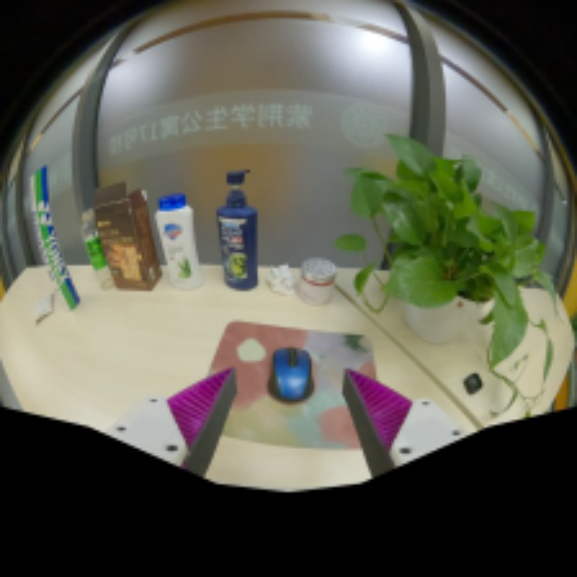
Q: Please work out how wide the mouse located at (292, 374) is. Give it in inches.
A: I'd estimate 2.0 in.
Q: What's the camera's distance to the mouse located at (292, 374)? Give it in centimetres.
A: Somewhere near 28.1 cm.
